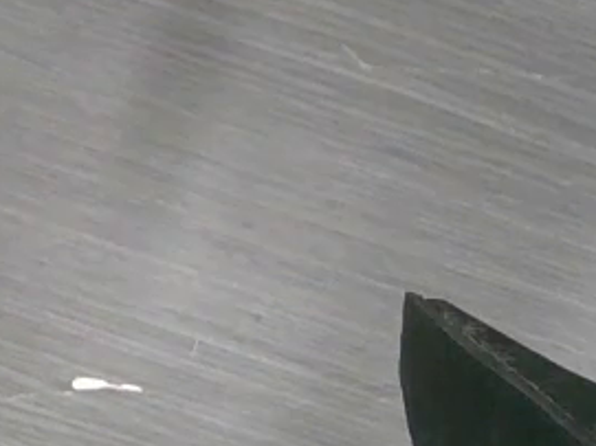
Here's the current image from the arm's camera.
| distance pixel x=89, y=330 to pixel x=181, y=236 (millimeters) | 49 |
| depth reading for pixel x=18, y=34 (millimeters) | 313 |
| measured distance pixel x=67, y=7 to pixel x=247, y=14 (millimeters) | 61 |
